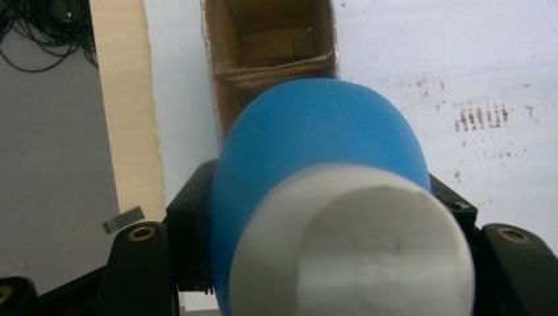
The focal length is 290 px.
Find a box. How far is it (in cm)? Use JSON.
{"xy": [267, 36], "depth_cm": 39.1}
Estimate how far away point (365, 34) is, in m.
0.39
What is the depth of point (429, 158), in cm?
39.7
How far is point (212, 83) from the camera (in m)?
0.24
